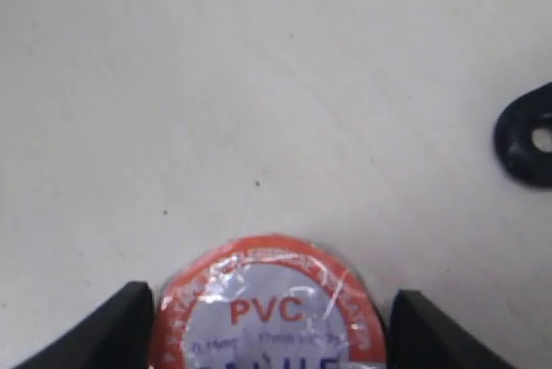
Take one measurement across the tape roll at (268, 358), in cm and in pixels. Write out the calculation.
True size ~ 4.6 cm
Opposite edges: (149, 359), (387, 359)
Size in the image = 387 - 149 = 238 px
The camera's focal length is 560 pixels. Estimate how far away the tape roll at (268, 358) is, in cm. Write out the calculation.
Depth = focal length * true size / size in the image = 560 * 4.6 / 238 = 10.8 cm
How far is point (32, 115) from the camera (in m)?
0.147
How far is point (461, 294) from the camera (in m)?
0.138
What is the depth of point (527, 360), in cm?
13.5
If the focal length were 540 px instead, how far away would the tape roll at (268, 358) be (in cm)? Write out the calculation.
Depth = focal length * true size / size in the image = 540 * 4.6 / 238 = 10.4 cm
